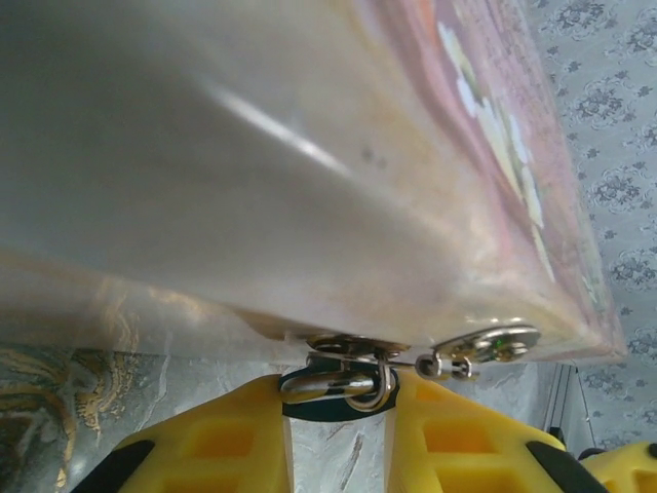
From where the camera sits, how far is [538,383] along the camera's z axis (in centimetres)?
43.2

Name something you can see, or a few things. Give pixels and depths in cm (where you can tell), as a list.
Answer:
- padlock [331, 399]
- silvery shackle [344, 377]: 8.2 cm
- small round metal clasp [485, 344]

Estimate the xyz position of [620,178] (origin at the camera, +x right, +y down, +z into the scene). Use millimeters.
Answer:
(381, -91, 528)

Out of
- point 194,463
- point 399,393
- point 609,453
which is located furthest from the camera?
point 609,453

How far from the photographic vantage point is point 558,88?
535 millimetres

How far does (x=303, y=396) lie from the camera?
0.278ft

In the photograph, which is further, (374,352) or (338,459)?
(338,459)

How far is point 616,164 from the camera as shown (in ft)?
1.728

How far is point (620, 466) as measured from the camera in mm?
145

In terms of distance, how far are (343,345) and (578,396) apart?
2.186 ft

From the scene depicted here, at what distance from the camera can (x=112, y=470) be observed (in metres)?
0.055

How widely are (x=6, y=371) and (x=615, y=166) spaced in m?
0.641

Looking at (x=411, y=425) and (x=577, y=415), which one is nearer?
(x=411, y=425)

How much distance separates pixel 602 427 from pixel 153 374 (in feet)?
2.474

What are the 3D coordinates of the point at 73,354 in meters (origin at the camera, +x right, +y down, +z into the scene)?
(-0.063, 0.026, 0.097)

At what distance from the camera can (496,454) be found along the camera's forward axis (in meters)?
0.061

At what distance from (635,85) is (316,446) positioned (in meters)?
0.578

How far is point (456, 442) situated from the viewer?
0.233 ft
